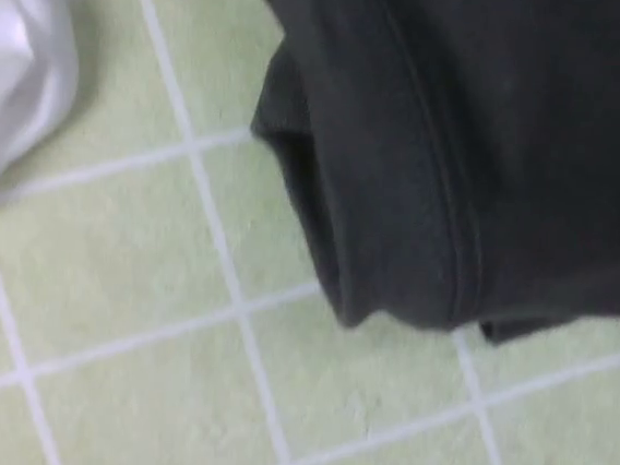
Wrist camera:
Question: What's the distance from my viewpoint to the spot at (404, 116), in centimetres?
Answer: 17.8 centimetres

Question: What's the distance from my viewpoint to the spot at (136, 368), in centimetres?
Answer: 22.9 centimetres

Question: What's the distance from my viewpoint to the spot at (245, 30), in centimetres?
Answer: 22.7 centimetres

Question: What's the distance from my viewpoint to the spot at (72, 132), in centimetres?
Answer: 22.4 centimetres

